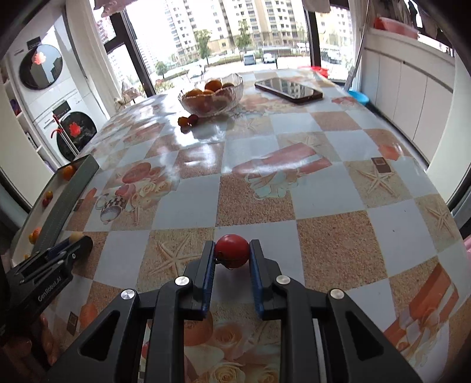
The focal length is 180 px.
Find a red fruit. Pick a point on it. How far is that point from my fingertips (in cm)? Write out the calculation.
Where the fingertips would meet: at (232, 251), depth ≈ 12.9 cm
Red fruit: at (231, 249), depth ≈ 10.7 cm
Forward = object depth − fingertip depth = 10.7 − 12.9 = -2.2 cm
Right of the fingertips ≈ -0.1 cm
Down from the fingertips ≈ -0.7 cm
Distance = √(forward² + right² + down²) = √((-2.2)² + (-0.1)² + (-0.7)²) = 2.3 cm
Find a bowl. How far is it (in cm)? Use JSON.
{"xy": [203, 105], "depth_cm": 26.4}
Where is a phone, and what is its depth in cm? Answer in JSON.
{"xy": [295, 92], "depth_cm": 28.3}
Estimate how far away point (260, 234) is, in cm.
13.5
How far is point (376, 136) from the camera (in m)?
0.173
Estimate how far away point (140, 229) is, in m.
0.164
